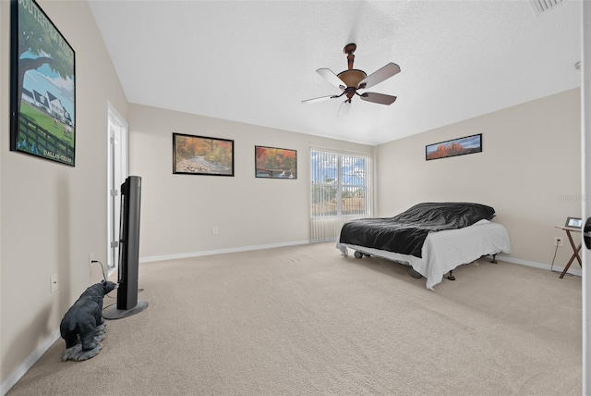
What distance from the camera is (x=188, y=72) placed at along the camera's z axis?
119 inches

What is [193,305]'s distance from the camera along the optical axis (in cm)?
217

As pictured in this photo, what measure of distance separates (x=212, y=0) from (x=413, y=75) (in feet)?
8.04

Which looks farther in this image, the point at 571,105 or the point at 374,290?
the point at 571,105

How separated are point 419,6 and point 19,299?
3.52 metres

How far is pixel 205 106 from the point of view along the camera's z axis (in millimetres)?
3826

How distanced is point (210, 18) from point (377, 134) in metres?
4.04

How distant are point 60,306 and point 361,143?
19.0ft

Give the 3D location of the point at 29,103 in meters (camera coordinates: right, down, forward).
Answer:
(-1.53, -0.54, 1.36)

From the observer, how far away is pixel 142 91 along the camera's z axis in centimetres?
332

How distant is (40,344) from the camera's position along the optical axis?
1.49m

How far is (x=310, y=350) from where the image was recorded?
1546 mm

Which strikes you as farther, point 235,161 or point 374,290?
point 235,161

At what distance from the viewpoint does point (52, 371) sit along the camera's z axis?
1360 millimetres

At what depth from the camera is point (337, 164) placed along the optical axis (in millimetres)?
5598

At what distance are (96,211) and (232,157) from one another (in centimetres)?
228

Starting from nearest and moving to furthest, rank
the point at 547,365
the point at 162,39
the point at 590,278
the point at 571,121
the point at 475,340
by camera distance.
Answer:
the point at 590,278 → the point at 547,365 → the point at 475,340 → the point at 162,39 → the point at 571,121

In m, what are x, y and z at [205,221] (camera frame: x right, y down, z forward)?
(-1.55, 0.41, 4.07)

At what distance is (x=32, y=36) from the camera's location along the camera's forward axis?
1386 mm

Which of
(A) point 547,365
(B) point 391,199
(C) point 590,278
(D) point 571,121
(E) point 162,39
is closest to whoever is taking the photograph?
(C) point 590,278

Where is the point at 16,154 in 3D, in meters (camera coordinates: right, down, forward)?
(-1.52, -0.23, 1.28)

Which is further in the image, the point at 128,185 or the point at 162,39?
the point at 162,39

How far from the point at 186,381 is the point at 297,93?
137 inches
